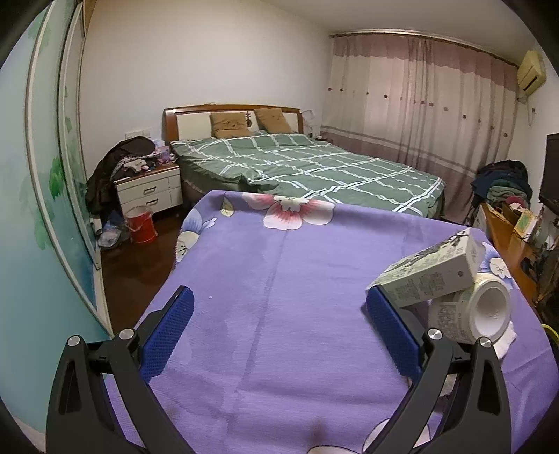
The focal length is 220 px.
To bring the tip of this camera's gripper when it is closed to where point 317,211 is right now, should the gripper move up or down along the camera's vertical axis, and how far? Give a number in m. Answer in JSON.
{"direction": "up", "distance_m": 0.067}

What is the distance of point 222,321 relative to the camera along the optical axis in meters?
0.190

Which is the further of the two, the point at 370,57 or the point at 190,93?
the point at 370,57

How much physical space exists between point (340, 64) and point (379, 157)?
5.530 ft

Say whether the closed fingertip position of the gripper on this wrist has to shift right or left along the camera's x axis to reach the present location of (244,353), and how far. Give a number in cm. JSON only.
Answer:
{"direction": "left", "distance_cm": 2.8}

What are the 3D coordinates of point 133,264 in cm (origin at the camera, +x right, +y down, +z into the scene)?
(-102.7, 25.0, 128.0)

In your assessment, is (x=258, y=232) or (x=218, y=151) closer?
(x=258, y=232)

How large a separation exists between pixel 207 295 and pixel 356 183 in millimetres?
1165

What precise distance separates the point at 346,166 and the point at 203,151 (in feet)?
3.919

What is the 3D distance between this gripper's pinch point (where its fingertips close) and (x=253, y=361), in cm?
8.2

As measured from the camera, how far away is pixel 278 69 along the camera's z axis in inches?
89.85

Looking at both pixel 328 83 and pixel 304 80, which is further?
pixel 328 83

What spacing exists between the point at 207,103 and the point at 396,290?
242.9cm

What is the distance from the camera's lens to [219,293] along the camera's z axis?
0.223m

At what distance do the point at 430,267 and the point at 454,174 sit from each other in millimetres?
2914

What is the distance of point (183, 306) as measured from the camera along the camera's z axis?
9.8 centimetres

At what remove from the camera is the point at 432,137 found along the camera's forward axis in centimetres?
208.5

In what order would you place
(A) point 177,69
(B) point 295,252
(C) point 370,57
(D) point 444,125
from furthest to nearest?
(C) point 370,57
(D) point 444,125
(A) point 177,69
(B) point 295,252

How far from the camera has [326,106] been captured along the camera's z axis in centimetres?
307.1

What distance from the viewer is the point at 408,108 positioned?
2.193 metres

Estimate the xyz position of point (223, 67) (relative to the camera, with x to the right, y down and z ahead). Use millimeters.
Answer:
(-601, -1817, 1841)

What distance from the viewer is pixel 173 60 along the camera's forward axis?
4.781 feet

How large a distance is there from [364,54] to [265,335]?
3.713 m

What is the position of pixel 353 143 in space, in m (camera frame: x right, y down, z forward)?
(1.177, -1.345, 2.980)

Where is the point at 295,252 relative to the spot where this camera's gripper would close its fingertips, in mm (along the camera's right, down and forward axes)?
(26, -3, 166)

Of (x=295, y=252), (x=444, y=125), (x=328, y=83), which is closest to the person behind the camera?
(x=295, y=252)

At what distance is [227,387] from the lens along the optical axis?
0.132 m
